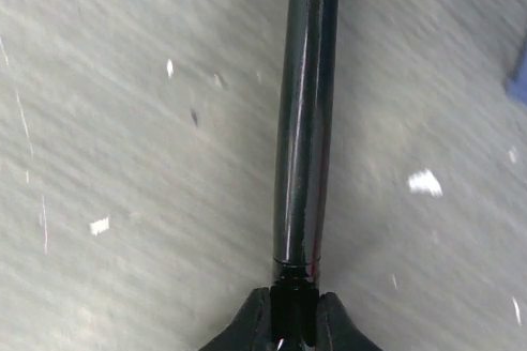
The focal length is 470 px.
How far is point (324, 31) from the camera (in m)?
0.12
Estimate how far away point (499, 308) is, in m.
0.17
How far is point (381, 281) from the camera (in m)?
0.16
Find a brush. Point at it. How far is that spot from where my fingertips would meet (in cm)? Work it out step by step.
Where the fingertips would meet: pixel (293, 300), depth ≈ 14.9 cm
Brush: pixel (306, 86), depth ≈ 11.8 cm
Ahead = object depth - fingertip depth = 11.8 - 14.9 = -3.1 cm
Right of the fingertips ≈ 0.4 cm
Down from the fingertips ≈ -5.9 cm
Distance = √(ahead² + right² + down²) = √((-3.1)² + 0.4² + (-5.9)²) = 6.7 cm
